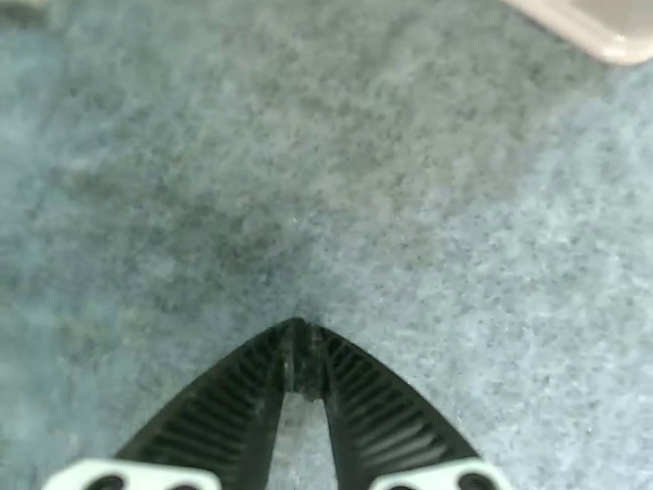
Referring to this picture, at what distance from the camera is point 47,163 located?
0.397ft

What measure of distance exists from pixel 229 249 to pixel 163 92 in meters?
0.045

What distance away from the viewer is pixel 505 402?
0.130 meters

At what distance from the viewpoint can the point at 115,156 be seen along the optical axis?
4.83 inches

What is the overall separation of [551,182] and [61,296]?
0.444 ft

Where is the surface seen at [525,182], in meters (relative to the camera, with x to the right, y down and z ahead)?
(0.056, -0.016, 0.128)

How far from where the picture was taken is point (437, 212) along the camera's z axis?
5.03 inches

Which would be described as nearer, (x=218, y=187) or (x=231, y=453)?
(x=231, y=453)

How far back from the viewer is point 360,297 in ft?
0.420

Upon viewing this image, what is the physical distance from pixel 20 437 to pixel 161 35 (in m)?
0.112

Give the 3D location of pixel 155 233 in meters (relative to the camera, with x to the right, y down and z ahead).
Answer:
(-0.044, -0.002, 0.124)

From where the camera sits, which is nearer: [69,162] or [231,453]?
[231,453]

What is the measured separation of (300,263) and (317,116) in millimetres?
40

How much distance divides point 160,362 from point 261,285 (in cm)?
3.4

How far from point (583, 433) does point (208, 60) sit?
14.6 cm

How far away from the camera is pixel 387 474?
0.079m

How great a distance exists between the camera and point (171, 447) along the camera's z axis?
8.2 cm

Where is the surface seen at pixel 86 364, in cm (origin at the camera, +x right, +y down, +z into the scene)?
(-6.3, 3.3, 12.4)

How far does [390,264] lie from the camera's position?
128 mm

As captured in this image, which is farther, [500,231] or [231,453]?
[500,231]

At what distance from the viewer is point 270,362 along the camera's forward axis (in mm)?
108
